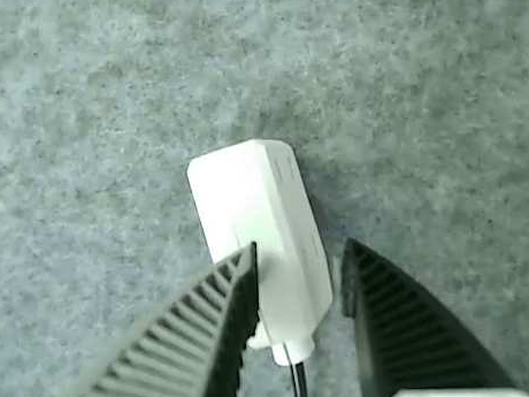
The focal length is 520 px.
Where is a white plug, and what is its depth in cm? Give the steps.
Position in the image: (251, 198)
Endpoints: (234, 145), (300, 362)
Apparent size = sqrt((300 - 234)^2 + (362 - 145)^2) = 227 px
Physical size ≈ 5.9 cm
Distance from the camera = focal length * physical size / apparent size = 520 * 5.9 / 227 = 13.5 cm
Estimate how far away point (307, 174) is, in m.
0.151
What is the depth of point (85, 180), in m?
0.154
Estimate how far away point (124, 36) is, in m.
0.155
